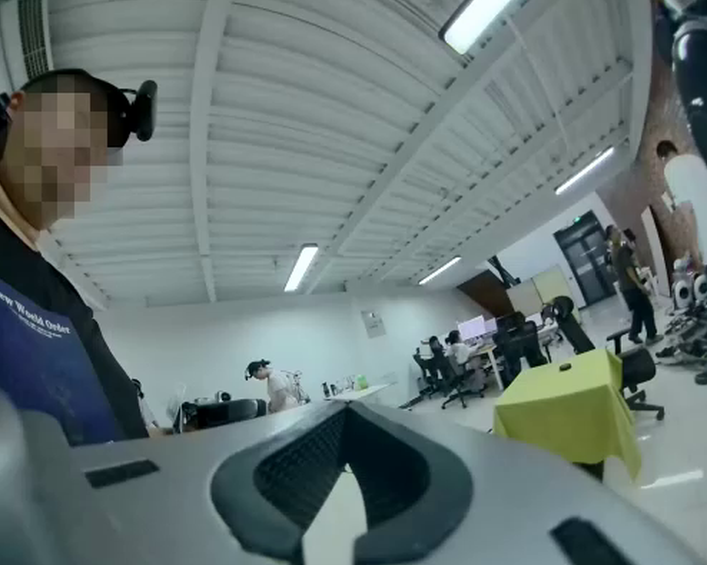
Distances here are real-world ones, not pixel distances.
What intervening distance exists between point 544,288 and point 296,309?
21.180ft

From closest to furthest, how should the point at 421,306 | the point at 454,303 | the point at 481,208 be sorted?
the point at 481,208 → the point at 421,306 → the point at 454,303

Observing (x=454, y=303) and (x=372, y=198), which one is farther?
(x=454, y=303)

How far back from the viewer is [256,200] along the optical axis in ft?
6.74

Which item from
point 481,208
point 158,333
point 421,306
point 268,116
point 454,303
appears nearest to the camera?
point 268,116

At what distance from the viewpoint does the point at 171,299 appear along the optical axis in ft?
9.78

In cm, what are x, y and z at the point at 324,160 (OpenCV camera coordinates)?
(-26.3, -113.3, 188.2)

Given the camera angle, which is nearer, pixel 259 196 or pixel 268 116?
pixel 268 116

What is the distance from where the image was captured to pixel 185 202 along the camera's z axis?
1711 mm

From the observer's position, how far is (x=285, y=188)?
2044 millimetres

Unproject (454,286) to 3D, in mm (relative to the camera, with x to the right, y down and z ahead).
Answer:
(3199, 103, 6557)

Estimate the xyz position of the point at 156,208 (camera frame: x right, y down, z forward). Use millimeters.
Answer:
(-1869, -757, 1597)

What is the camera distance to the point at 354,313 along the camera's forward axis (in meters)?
4.38

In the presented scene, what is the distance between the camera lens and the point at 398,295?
5226mm

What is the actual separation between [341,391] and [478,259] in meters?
4.33

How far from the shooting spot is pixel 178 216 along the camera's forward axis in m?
1.80

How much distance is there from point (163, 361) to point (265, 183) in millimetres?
2988

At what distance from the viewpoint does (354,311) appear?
4.41 m

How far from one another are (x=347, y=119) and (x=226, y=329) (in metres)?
3.35

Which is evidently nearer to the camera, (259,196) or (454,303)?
(259,196)

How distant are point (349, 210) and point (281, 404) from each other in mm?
2480

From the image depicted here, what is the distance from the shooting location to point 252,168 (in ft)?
5.60

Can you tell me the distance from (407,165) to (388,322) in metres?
3.42
